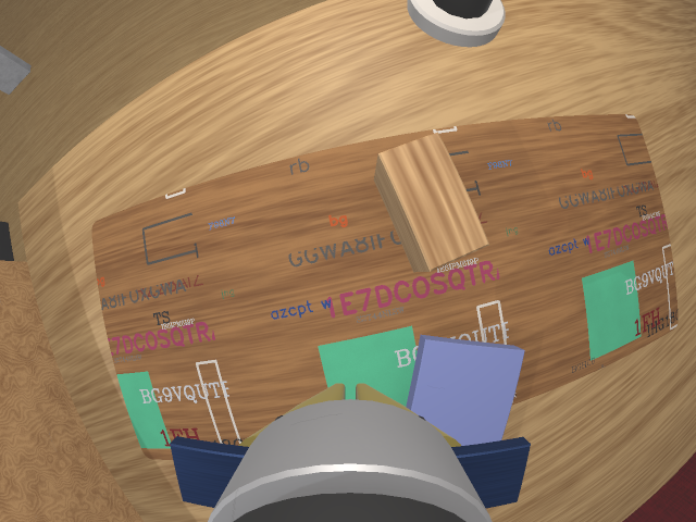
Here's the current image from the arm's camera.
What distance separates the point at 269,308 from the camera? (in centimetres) 23.8 cm
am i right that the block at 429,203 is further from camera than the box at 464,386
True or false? false
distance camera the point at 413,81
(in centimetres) 24.2 cm
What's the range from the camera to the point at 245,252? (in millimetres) 240 mm
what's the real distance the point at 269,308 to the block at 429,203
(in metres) 0.134 m
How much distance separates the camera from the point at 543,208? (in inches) 9.2 in
